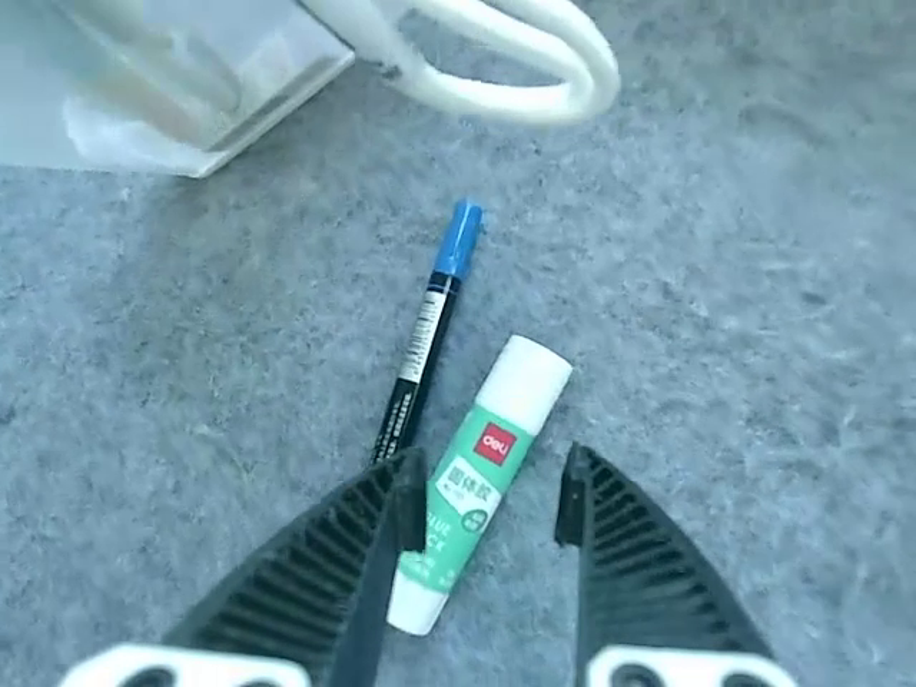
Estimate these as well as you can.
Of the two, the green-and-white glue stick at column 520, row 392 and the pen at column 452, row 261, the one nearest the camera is the green-and-white glue stick.
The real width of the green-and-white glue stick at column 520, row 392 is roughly 2 cm.
